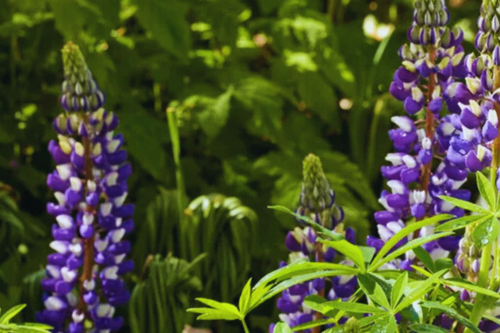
What is the distance between the camera and the narrow green leaflet at (302, 270)? 1.13 metres
i need the depth for pixel (267, 241) 1.80 metres
Between pixel (435, 2) and the thin plant stem at (176, 157), which is at greater depth? the thin plant stem at (176, 157)
